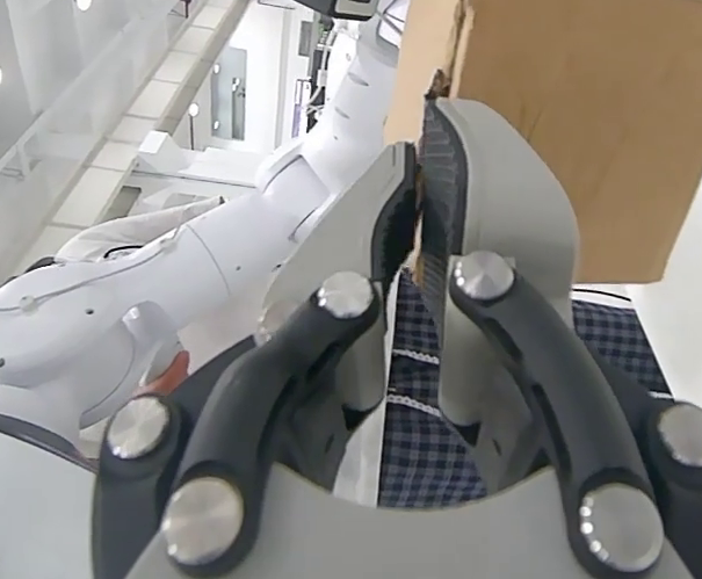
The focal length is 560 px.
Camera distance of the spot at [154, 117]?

About 5716 mm.

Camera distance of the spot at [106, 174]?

About 5429 mm.

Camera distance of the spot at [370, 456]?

About 774 mm.

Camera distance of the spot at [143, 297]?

About 527 mm.

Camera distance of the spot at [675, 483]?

About 67 mm.

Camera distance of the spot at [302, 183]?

About 549 mm.

